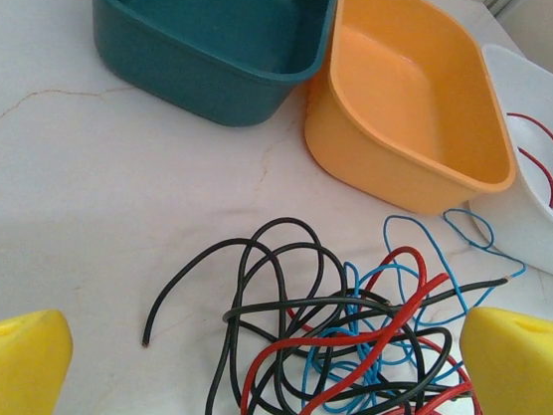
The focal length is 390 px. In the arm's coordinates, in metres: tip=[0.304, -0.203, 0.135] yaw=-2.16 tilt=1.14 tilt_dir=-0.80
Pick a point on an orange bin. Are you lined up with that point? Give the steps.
Orange bin: at (404, 124)
Going straight down, the gripper lands at: (160, 399)
Error right in the image ≈ 0.198 m
Error up in the image ≈ 0.244 m
Image right, in the arm's axes = (cos(yaw), sin(yaw)) = (cos(-2.16), sin(-2.16)) = (-0.556, -0.831)
Image up, in the arm's axes = (-sin(yaw), cos(yaw)) = (0.831, -0.556)
Move = error right × image right + error up × image up = 0.198 × (-0.556, -0.831) + 0.244 × (0.831, -0.556) = (0.093, -0.300) m
Target = tip + move = (0.304, -0.203) + (0.093, -0.300) = (0.397, -0.503) m
Length of the move = √(0.093² + (-0.300)²) = 0.314 m
Lined up (within 0.02 m)? 0.314 ≥ 0.02, so no
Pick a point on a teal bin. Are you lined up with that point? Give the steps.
Teal bin: at (216, 29)
Going straight down, the gripper lands at: (160, 399)
Error right in the image ≈ 0.004 m
Error up in the image ≈ 0.288 m
Image right, in the arm's axes = (cos(yaw), sin(yaw)) = (cos(-2.16), sin(-2.16)) = (-0.556, -0.831)
Image up, in the arm's axes = (-sin(yaw), cos(yaw)) = (0.831, -0.556)
Move = error right × image right + error up × image up = 0.004 × (-0.556, -0.831) + 0.288 × (0.831, -0.556) = (0.237, -0.163) m
Target = tip + move = (0.304, -0.203) + (0.237, -0.163) = (0.541, -0.366) m
Length of the move = √(0.237² + (-0.163)²) = 0.288 m
Lined up (within 0.02 m)? 0.288 ≥ 0.02, so no
